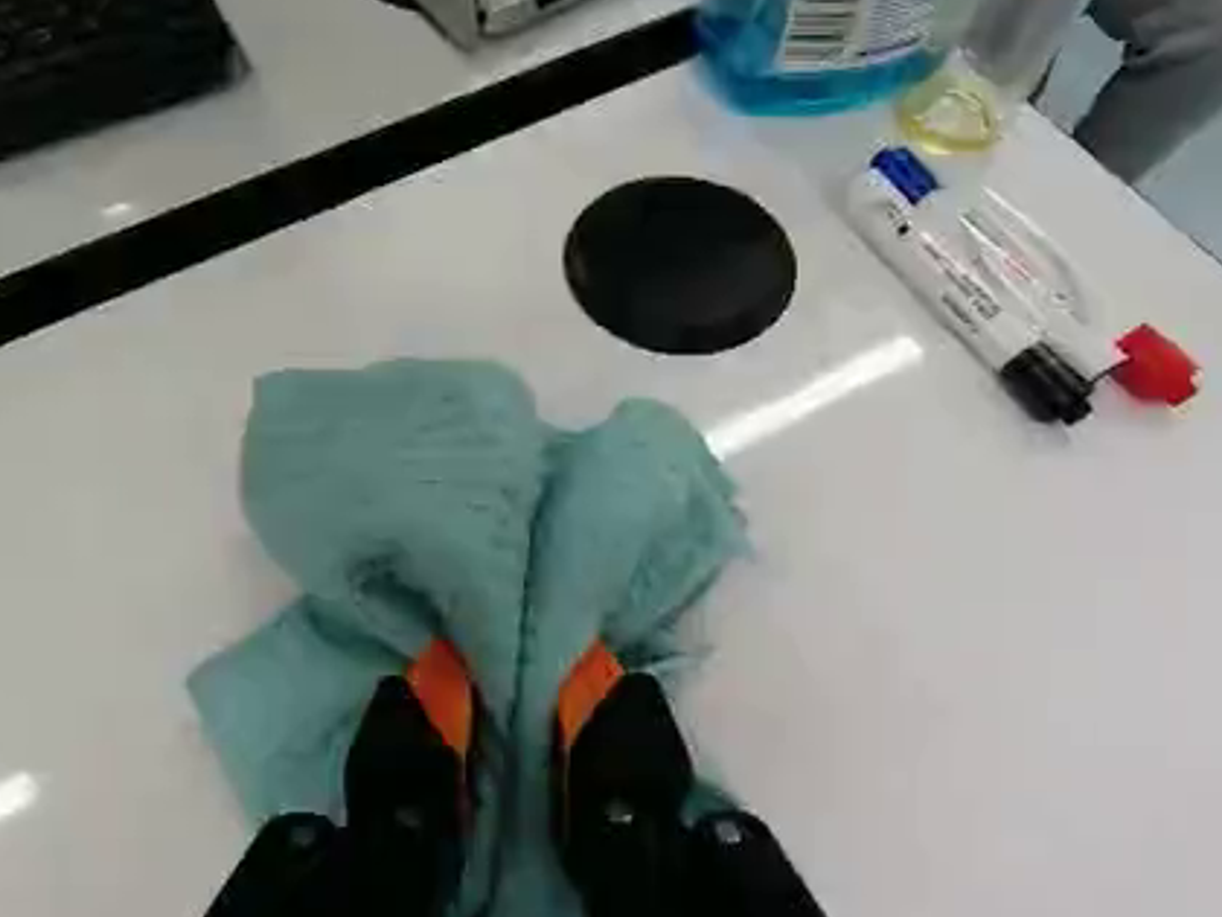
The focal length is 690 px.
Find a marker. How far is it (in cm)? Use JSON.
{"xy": [1048, 388], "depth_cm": 23.6}
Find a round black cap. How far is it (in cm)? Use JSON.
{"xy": [679, 263], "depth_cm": 27.2}
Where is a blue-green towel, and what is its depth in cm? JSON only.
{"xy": [426, 510], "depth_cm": 14.6}
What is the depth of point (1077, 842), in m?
0.19
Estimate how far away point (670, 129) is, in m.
0.30
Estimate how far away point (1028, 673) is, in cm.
21.3
